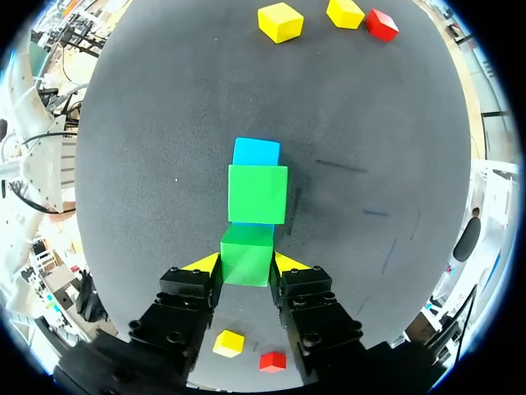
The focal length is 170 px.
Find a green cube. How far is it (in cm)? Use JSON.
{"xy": [256, 187], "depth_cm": 8.4}
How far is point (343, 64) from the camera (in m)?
0.116
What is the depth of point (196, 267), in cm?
8.6
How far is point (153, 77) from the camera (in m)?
0.137
